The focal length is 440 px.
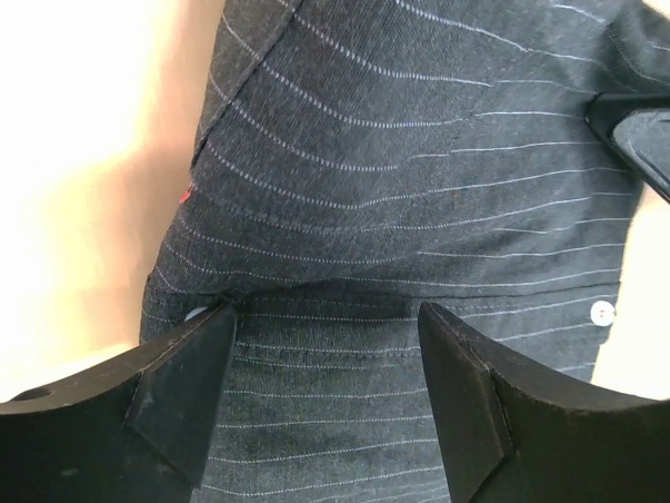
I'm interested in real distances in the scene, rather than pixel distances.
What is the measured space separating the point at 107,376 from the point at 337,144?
74mm

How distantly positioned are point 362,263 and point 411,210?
0.078 feet

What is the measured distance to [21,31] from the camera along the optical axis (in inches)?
4.09

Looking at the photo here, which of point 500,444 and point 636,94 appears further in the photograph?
point 636,94

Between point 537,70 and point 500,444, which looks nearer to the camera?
point 500,444

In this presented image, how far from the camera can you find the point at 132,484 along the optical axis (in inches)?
3.07

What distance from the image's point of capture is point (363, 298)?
15.8 centimetres

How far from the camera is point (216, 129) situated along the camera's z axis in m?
0.11

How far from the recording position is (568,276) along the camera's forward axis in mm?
195

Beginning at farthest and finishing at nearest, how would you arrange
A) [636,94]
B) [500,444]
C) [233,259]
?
[636,94] > [233,259] > [500,444]

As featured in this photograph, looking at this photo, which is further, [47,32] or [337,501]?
[337,501]

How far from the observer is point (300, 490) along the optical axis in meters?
0.16

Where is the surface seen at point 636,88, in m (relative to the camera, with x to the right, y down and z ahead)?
(0.122, -0.066, 0.174)

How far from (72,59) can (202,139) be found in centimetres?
3.8

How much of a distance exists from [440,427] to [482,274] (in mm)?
74

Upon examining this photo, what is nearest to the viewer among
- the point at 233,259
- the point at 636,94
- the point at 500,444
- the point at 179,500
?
the point at 500,444

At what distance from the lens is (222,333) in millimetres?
133

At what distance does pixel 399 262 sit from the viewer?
0.16 metres

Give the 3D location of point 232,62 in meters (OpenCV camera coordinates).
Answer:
(-0.024, -0.045, 0.105)

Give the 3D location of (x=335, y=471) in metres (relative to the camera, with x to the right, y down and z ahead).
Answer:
(0.000, 0.086, 0.168)

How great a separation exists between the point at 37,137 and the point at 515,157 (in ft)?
0.50

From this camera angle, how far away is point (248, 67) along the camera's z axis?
0.337 feet

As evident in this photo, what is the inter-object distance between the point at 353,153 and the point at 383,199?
0.02m
